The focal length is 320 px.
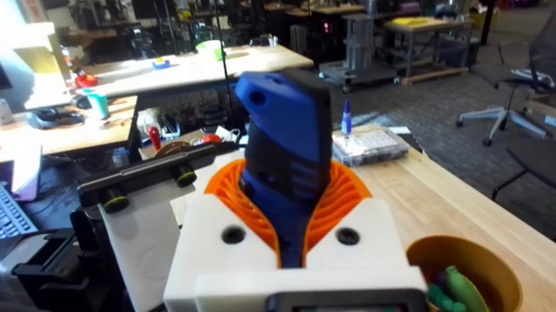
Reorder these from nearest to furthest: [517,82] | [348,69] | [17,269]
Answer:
[17,269] → [517,82] → [348,69]

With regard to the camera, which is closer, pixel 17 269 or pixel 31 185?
pixel 17 269

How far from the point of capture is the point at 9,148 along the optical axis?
4.310 ft

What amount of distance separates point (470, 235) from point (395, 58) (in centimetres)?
435.4

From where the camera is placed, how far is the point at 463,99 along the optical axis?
349.4 centimetres

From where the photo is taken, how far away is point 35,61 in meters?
1.927

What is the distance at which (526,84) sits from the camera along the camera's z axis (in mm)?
2526

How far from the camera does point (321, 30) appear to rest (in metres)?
4.542

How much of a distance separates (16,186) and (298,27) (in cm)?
403.8

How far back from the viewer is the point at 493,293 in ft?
1.458

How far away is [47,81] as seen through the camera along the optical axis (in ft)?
6.549

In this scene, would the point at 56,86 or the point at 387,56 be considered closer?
the point at 56,86

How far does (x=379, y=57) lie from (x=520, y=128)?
222.2 centimetres

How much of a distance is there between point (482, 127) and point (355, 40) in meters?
1.924

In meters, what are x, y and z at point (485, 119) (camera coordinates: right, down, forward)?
(1.923, -0.306, 3.001)

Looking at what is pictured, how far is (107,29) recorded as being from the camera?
3.363 metres

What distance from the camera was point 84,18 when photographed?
11.153 ft

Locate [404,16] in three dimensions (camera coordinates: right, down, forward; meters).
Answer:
(1.657, -1.839, 4.296)

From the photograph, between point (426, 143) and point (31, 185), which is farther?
point (426, 143)

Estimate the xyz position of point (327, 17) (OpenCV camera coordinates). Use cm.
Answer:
(64.2, -187.0, 442.9)

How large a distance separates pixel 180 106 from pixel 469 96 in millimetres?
3081

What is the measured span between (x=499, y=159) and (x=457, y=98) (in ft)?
4.308

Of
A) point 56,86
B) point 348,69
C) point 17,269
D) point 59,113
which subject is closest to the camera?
point 17,269
